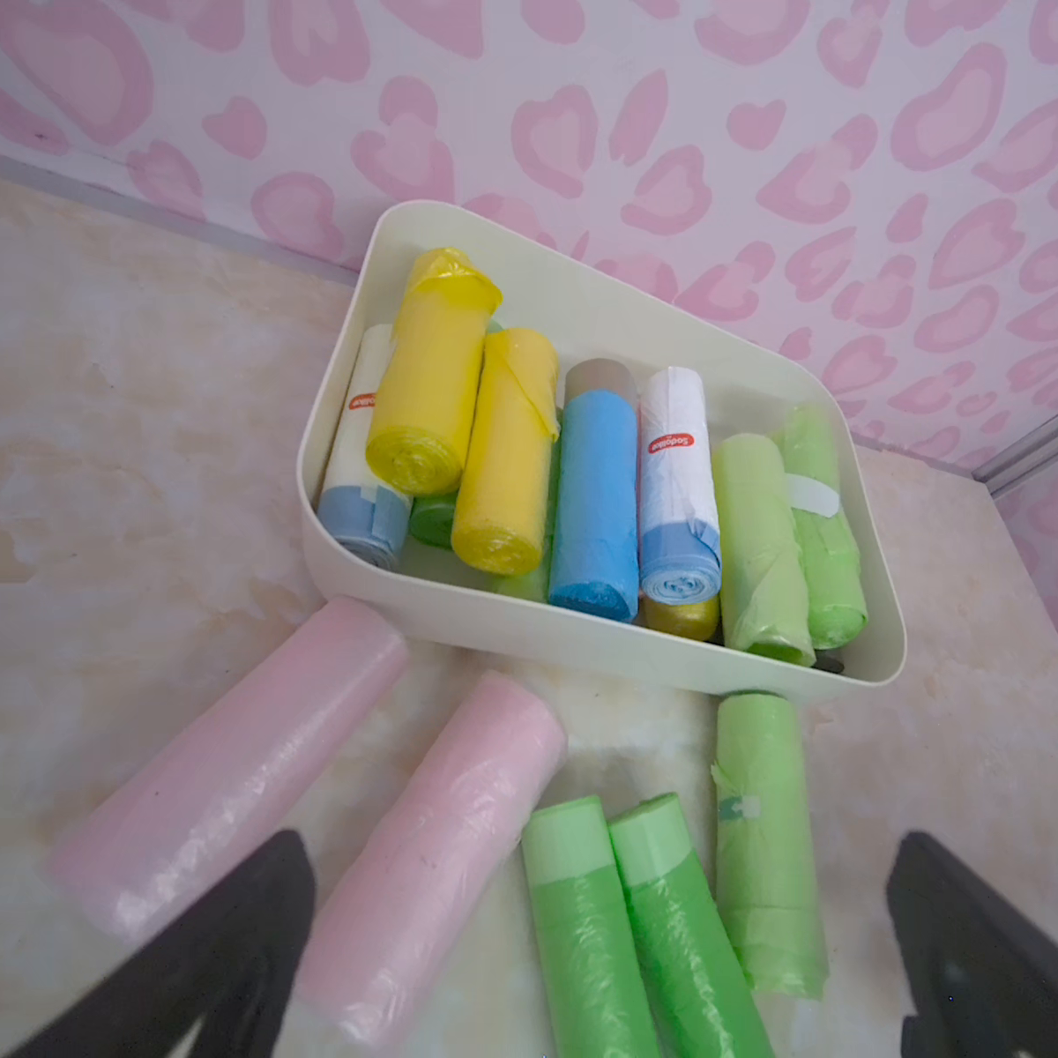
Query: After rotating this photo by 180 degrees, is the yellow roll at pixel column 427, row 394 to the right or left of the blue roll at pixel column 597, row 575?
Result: Right
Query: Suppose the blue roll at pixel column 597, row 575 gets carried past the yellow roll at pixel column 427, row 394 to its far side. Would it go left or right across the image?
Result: Left
